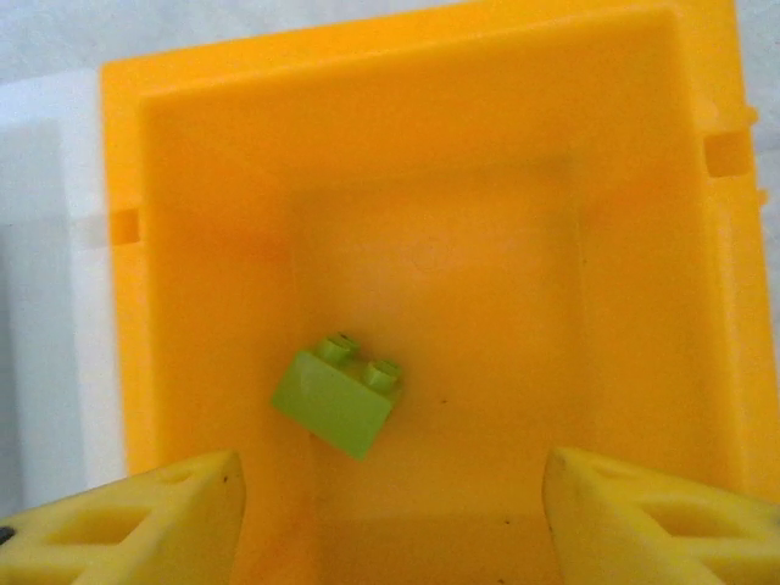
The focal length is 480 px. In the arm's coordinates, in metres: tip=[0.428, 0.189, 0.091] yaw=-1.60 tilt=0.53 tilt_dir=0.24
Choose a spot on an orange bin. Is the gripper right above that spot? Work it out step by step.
Orange bin: pixel (183, 159)
Where the gripper would land: (422, 407)
Gap right in the picture: about -0.046 m
Gap up in the picture: about 0.067 m
Picture right, in the arm's axes = (cos(yaw), sin(yaw)) = (cos(-1.60), sin(-1.60)) = (-0.029, -1.000)
Picture up, in the arm's axes = (-sin(yaw), cos(yaw)) = (1.000, -0.029)
Move = gap right * picture right + gap up * picture up = -0.046 * (-0.029, -1.000) + 0.067 * (1.000, -0.029) = (0.068, 0.044) m
New position = tip + move = (0.428, 0.189) + (0.068, 0.044) = (0.496, 0.233) m
Length of the move = sqrt(0.068^2 + 0.044^2) = 0.081 m
Lined up (within 0.02 m)? 0.081 >= 0.02, so no
